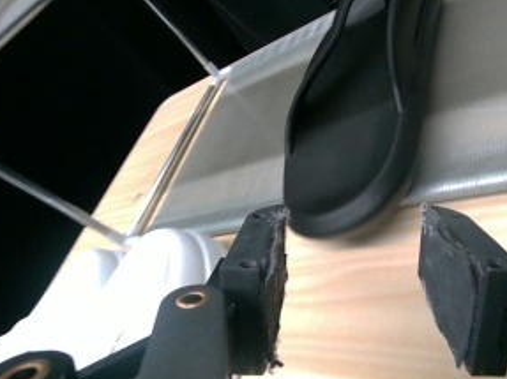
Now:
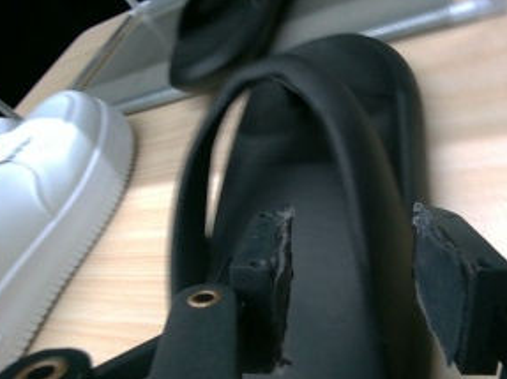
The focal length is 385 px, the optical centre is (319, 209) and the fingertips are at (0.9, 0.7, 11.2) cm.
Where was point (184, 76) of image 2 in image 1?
[316, 227]
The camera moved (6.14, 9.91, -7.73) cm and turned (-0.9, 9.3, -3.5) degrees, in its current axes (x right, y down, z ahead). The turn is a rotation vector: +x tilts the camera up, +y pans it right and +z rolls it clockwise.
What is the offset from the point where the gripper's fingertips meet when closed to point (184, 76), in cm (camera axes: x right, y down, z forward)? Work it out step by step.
Same point in image 1: (316, 227)
Lens distortion: small
With the camera's turn undone = (316, 227) rotated by (0.9, -9.3, 3.5) degrees = (252, 219)
Parallax in y = 219 − 76 = 143 px
Pixels from centre = 219 − 209 = 10 px
Depth = (focal length × move down − pixels from centre × move ahead) / parallax = (385 × 9.91 − 10 × (-7.73)) / 143 = (3815.35 − (-77.3)) / 143 = 3892.65 / 143 = 27.2 cm
Right of the camera = (x − centre x) × depth / focal length = (184 − 319) × 27.2 / 385 = -9.5 cm
Down from the camera = (y − centre y) × depth / focal length = (76 − 209) × 27.2 / 385 = -9.4 cm
From the fingertips = (right, down, depth) − fingertips = (-9.5, -9.4, 27.2) − (0.9, 0.7, 11.2) = (-10.4, -10.1, 16.0) cm
Between the fingers? no
